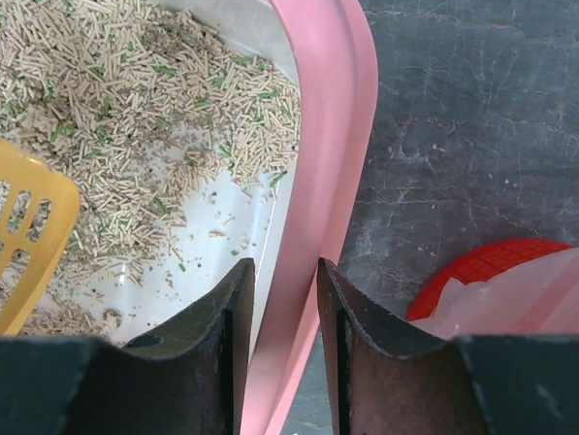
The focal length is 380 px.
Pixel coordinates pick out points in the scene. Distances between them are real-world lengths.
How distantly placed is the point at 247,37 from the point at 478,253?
21.2 cm

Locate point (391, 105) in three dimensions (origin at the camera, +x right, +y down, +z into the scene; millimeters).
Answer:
(68, -75, 254)

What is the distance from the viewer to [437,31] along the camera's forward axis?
0.243 m

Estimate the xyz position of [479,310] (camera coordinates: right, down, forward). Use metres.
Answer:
(0.080, 0.039, 0.157)

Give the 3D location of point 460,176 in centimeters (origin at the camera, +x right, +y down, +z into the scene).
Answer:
(12.1, -2.9, 26.8)

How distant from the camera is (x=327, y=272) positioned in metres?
0.125

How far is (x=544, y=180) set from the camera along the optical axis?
0.272 meters

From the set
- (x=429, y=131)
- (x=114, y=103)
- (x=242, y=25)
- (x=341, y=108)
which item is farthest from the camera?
(x=429, y=131)

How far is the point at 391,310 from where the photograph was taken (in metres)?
0.294

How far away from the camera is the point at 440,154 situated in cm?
26.4

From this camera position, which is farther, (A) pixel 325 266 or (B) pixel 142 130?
(B) pixel 142 130

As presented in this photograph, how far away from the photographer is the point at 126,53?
0.219 meters

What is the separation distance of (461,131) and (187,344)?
248 mm

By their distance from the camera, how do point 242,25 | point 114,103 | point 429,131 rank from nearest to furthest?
point 242,25
point 114,103
point 429,131

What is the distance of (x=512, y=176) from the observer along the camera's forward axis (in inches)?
10.62

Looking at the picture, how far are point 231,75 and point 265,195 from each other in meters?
0.080

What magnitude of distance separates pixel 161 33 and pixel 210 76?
1.39 inches

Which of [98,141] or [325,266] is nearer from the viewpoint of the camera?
[325,266]

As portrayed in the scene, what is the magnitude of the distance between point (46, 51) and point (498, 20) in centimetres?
28.3

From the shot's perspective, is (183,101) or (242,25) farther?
(183,101)

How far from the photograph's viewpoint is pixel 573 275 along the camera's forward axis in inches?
5.60

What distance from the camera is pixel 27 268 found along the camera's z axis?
157mm

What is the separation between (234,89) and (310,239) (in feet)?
0.482
